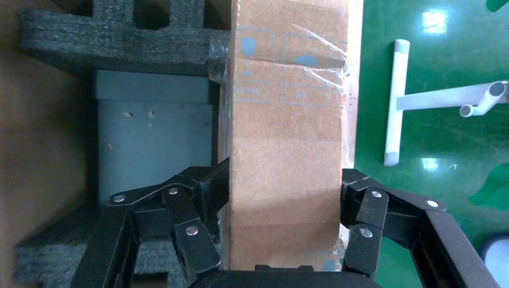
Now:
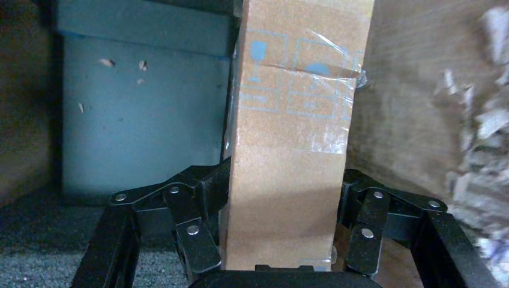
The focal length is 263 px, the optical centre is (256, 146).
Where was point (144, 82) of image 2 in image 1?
[153, 125]
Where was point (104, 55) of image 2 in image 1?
[125, 110]
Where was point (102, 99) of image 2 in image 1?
[124, 140]
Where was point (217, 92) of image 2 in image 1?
[204, 128]
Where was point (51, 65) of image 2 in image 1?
[90, 119]
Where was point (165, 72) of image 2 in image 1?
[167, 118]
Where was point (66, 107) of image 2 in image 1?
[101, 147]
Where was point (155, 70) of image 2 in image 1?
[160, 117]
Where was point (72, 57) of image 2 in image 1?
[104, 113]
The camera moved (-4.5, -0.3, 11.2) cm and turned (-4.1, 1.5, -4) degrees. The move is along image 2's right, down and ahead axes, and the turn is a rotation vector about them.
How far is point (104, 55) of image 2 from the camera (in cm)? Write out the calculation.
Same point in image 1: (125, 110)
Lens distortion: small
With the camera's turn undone = (125, 110) rotated by (4.1, -1.5, 4) degrees = (118, 80)
Shift in y = 80 - 55 = 25 px
Pixels from centre = 80 - 146 = -66 px
Depth = (focal length * move down - pixels from centre * move ahead) / shift = (263 * (-0.3) - (-66) * 11.2) / 25 = (-78.9 - (-739.2)) / 25 = 660.3 / 25 = 26.4 cm
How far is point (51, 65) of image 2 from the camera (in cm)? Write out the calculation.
Same point in image 1: (90, 119)
Lens distortion: small
With the camera's turn undone = (90, 119) rotated by (4.1, -1.5, 4) degrees = (81, 87)
Shift in x = 81 - 51 = 30 px
Pixels from centre = 81 - 256 = -175 px
Depth = (focal length * move right - pixels from centre * move ahead) / shift = (263 * (-4.5) - (-175) * 11.2) / 30 = (-1183.5 - (-1960)) / 30 = 776.5 / 30 = 25.9 cm
